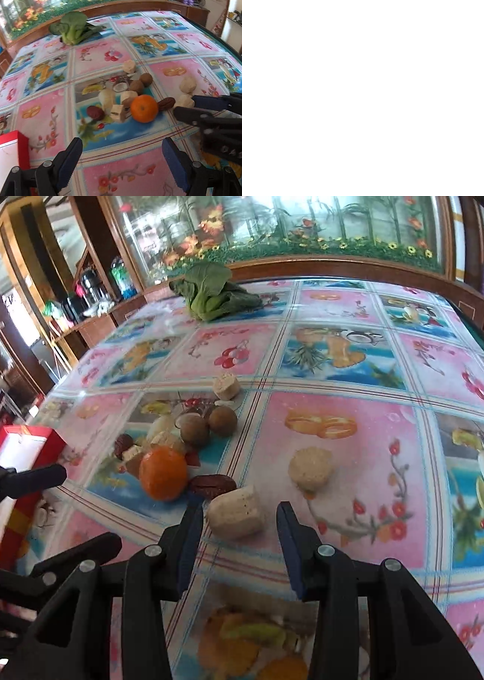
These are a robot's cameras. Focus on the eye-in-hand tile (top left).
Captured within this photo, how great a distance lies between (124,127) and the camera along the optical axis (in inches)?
6.27

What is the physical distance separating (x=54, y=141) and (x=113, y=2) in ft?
4.012

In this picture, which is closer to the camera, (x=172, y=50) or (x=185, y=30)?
(x=172, y=50)

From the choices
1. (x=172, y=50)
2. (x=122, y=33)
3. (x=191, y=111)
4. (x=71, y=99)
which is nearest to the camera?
(x=191, y=111)

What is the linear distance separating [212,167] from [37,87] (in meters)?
0.350

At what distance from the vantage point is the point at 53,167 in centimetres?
6.4

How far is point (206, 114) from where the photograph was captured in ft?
0.335

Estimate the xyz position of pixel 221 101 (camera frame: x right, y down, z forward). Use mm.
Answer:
(128, 1, 120)

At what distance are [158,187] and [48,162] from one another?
117 mm

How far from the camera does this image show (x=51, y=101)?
200 millimetres

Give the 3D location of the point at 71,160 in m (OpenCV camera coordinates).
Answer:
(-0.039, 0.048, 0.082)

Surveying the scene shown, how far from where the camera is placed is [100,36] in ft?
1.110

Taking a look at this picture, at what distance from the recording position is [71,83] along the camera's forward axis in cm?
22.1

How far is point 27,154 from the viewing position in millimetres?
136

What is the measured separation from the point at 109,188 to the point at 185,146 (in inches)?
4.23

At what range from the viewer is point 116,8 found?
0.952 meters

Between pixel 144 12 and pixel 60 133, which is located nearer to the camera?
pixel 60 133

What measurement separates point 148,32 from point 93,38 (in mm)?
165

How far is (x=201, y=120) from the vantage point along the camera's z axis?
9.9 cm

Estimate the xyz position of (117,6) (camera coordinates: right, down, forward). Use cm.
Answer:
(-3.8, -87.4, 93.9)

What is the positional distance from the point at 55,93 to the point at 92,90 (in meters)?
0.075

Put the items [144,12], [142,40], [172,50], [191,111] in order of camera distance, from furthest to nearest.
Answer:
[144,12] > [142,40] > [172,50] > [191,111]

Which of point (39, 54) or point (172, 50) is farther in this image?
point (39, 54)
